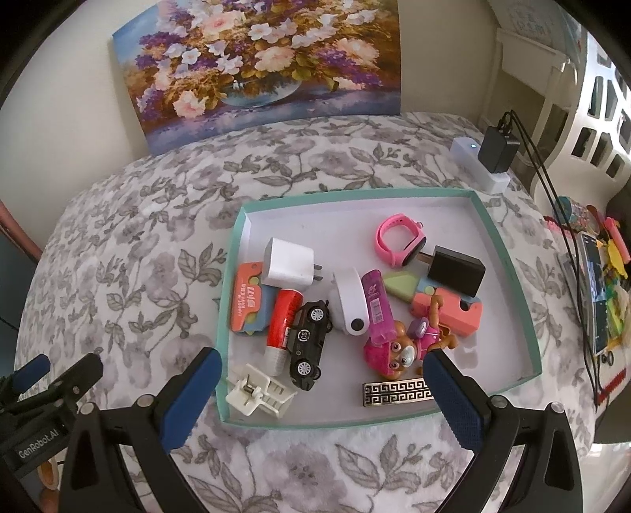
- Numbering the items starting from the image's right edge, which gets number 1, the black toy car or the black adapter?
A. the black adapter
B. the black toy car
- A
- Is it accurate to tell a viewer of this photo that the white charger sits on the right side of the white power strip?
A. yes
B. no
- B
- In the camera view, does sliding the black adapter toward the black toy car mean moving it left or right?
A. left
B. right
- A
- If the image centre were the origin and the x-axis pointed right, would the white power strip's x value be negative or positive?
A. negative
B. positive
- B
